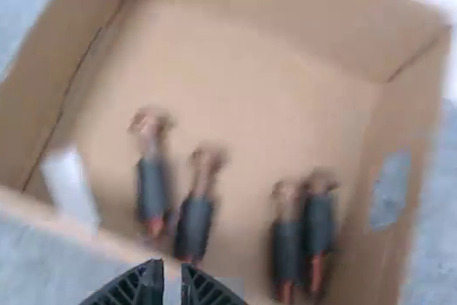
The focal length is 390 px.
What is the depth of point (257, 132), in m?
0.25
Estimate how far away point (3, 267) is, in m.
0.21
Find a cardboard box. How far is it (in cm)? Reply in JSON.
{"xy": [305, 83], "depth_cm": 26.5}
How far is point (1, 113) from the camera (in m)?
0.17
